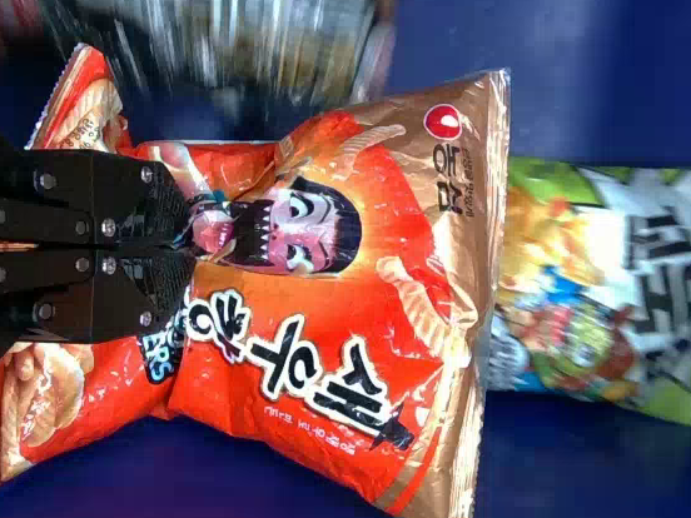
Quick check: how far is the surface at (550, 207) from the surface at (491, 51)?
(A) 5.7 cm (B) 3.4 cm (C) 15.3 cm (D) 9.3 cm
D

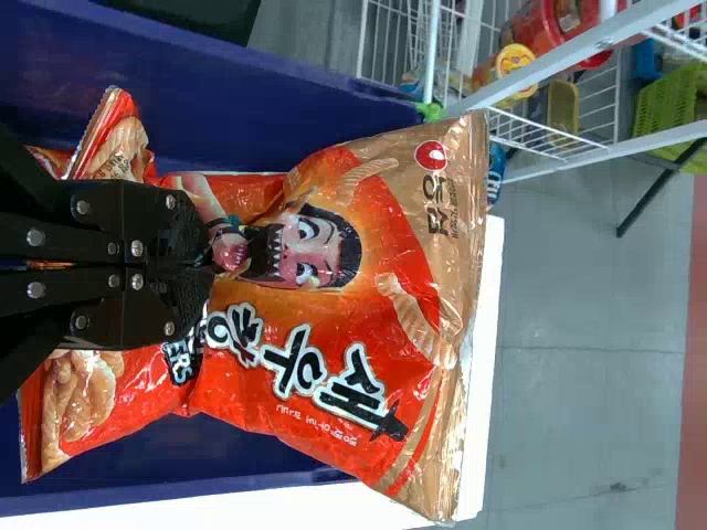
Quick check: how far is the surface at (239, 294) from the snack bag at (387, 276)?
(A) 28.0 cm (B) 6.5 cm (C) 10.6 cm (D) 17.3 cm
B

